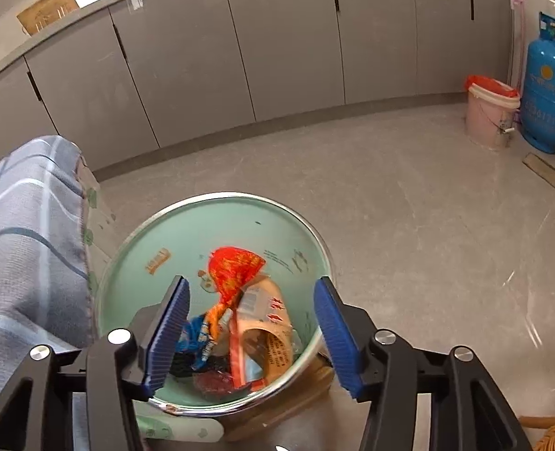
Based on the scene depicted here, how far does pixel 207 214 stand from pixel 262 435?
42.3 cm

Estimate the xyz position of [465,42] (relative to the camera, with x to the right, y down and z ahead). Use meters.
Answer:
(0.995, -0.901, 0.976)

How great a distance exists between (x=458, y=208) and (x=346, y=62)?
0.720 metres

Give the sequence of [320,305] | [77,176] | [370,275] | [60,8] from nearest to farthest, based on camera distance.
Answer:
[320,305] < [77,176] < [370,275] < [60,8]

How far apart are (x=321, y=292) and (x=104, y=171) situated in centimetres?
132.7

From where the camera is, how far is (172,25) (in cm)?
77.4

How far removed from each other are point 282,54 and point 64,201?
96.3 centimetres

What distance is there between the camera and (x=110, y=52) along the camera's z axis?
0.770 meters

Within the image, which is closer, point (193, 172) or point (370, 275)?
point (370, 275)

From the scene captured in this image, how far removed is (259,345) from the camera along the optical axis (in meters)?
0.252

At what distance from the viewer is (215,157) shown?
112.6cm

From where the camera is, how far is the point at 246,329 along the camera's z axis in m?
0.255

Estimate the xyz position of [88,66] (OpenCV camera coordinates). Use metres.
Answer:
(-0.703, -0.601, 0.774)

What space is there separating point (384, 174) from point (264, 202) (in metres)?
0.752

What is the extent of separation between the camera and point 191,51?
862 millimetres

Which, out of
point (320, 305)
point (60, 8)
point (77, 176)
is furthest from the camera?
point (60, 8)

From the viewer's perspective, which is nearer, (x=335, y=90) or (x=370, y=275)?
(x=370, y=275)

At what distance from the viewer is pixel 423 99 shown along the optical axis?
1.196m

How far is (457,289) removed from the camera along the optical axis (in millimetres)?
586

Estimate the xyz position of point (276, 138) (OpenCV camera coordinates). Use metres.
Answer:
(-0.001, -0.364, 1.158)

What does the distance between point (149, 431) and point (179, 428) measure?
3.3 centimetres

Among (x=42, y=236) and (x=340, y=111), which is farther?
(x=340, y=111)

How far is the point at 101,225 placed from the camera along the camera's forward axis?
0.500 m
